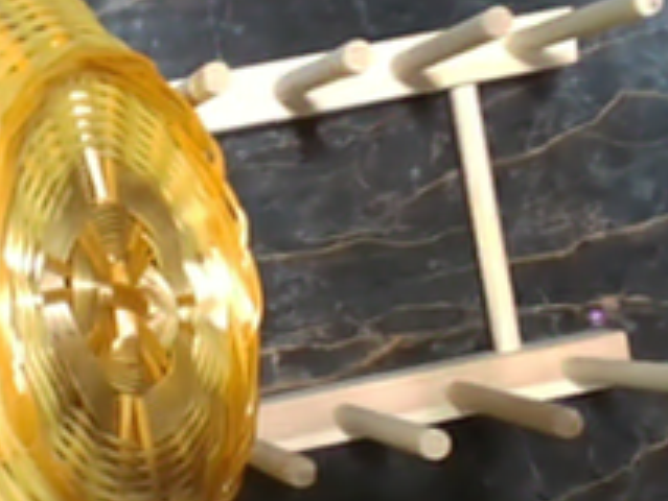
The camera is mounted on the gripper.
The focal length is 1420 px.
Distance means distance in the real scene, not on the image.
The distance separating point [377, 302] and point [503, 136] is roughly 7.6 centimetres.
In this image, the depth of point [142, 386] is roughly 37.7 centimetres.
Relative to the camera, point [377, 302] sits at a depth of 51.9 centimetres.
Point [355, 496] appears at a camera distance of 51.6 centimetres.
